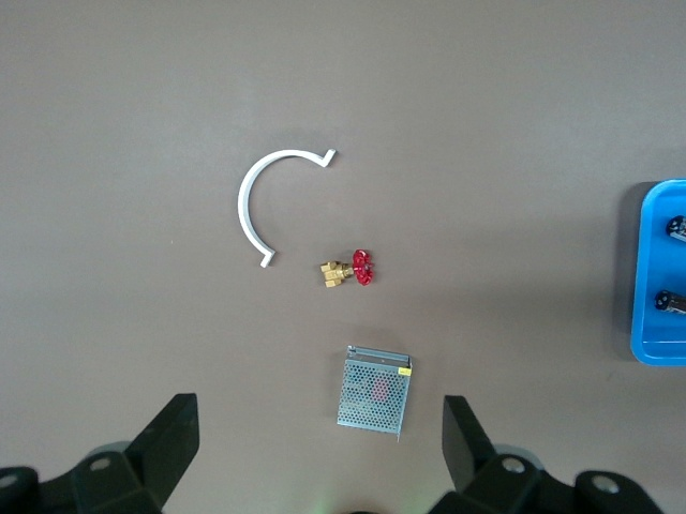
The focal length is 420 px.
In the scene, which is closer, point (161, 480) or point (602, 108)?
point (161, 480)

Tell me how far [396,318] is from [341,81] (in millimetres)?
357

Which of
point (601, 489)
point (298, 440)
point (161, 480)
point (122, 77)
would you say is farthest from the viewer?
point (298, 440)

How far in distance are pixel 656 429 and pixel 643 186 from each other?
1.237 ft

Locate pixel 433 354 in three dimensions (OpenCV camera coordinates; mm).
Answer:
(136, 146, 647)

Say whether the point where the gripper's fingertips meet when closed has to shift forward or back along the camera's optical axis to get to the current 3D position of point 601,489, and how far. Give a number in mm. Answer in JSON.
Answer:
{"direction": "back", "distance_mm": 71}

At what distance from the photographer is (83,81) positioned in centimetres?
61.4

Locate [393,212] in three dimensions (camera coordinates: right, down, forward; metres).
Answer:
(0.070, -0.072, 0.612)

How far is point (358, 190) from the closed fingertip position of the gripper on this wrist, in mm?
478

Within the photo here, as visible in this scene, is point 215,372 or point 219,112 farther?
point 215,372

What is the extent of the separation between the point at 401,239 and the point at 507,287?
174 millimetres

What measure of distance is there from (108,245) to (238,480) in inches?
17.79

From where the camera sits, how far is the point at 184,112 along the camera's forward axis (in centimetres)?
61.1

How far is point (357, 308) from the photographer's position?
64.4 centimetres

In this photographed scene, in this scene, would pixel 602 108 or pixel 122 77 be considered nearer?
pixel 602 108

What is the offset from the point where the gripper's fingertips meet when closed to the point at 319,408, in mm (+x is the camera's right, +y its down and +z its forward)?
(-33, 179, 515)

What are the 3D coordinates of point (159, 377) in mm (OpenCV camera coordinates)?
(-314, 195, 692)

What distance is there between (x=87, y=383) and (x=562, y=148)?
0.841 meters

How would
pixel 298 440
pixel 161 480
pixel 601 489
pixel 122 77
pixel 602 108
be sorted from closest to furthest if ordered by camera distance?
pixel 601 489 → pixel 161 480 → pixel 602 108 → pixel 122 77 → pixel 298 440

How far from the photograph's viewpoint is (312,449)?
693mm

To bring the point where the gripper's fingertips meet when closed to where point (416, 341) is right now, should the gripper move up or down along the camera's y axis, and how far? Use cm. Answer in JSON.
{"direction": "down", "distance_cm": 6.1}

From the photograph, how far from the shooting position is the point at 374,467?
0.690 meters

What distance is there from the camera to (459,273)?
24.44 inches

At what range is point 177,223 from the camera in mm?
642

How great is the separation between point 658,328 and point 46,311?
96.5 cm

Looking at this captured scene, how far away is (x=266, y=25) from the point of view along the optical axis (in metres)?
0.580

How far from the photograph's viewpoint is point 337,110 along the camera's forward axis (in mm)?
593
